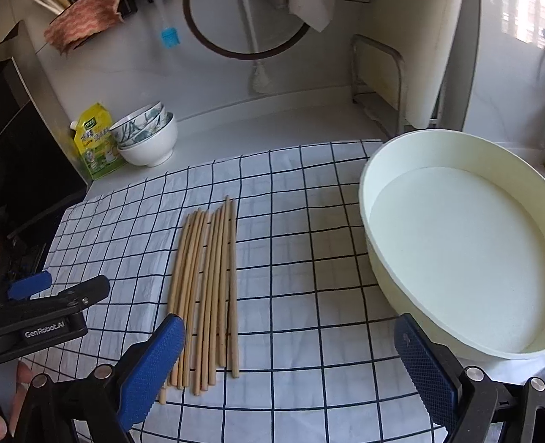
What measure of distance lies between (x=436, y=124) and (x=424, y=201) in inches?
6.34

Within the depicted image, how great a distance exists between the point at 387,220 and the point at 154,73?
1.704 ft

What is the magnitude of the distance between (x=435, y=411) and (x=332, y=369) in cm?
16.1

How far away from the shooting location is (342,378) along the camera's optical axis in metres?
0.192

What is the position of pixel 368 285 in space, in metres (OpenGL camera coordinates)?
(0.097, -0.064, -0.245)

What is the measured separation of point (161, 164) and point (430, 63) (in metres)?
0.504

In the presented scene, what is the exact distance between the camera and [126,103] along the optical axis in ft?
1.566

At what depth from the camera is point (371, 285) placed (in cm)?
24.3

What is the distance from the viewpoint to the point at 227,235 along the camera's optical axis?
0.325m

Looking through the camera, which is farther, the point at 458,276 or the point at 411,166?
the point at 411,166

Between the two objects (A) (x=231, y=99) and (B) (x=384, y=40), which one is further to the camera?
(A) (x=231, y=99)

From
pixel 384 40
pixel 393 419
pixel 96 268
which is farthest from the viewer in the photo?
pixel 96 268

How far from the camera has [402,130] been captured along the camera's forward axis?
1.115 feet

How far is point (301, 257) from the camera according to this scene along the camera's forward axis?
11.22 inches

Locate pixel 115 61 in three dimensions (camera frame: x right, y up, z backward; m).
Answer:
(-0.336, 0.350, -0.398)

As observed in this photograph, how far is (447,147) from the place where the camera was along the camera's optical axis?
0.283 meters

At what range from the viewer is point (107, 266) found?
343 millimetres

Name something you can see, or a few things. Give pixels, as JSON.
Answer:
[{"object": "cream basin", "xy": [377, 233]}]
